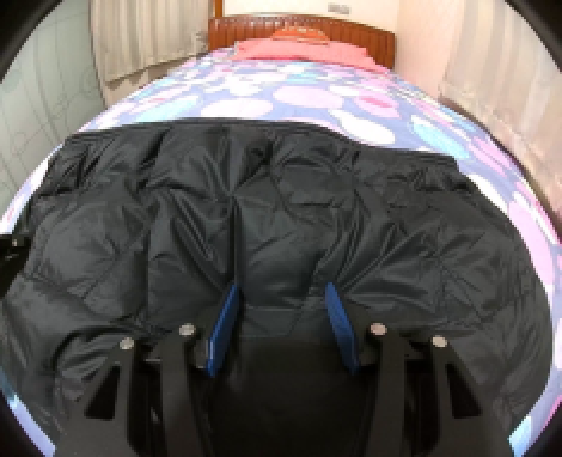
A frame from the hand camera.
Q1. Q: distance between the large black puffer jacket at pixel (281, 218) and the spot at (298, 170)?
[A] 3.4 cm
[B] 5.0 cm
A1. B

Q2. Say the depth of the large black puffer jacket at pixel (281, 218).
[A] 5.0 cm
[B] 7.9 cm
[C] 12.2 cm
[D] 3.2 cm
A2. C

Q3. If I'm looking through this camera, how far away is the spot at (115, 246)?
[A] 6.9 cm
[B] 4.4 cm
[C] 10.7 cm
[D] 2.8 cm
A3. C

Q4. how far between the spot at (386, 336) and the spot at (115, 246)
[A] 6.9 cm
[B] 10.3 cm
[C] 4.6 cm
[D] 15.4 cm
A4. D

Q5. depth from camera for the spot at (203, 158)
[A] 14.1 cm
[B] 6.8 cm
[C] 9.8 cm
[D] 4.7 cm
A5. A

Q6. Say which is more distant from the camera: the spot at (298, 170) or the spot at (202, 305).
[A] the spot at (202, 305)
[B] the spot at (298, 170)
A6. B

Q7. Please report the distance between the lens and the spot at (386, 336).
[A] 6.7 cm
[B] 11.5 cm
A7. A

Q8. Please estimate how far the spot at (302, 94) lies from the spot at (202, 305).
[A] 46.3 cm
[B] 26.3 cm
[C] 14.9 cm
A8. A

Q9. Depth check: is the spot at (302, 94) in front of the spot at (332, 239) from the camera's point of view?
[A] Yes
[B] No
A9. B

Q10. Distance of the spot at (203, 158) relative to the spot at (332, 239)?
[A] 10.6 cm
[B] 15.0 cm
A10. A

